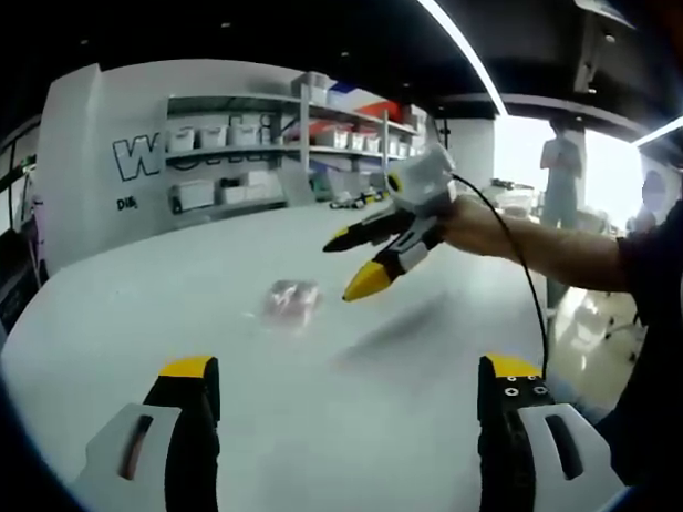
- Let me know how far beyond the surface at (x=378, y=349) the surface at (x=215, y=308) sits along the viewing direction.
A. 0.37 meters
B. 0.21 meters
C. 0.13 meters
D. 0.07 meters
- D
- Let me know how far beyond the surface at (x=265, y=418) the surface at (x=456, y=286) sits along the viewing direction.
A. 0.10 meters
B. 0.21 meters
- B
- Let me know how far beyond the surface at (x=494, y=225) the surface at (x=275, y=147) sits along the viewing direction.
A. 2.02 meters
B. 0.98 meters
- A
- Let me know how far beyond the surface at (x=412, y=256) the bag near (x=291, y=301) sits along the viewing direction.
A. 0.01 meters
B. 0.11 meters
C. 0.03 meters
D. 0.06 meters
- B
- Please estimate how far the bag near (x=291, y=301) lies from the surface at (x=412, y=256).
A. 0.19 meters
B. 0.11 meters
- A
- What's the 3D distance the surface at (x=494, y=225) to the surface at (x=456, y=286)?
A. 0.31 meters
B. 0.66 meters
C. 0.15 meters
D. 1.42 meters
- C
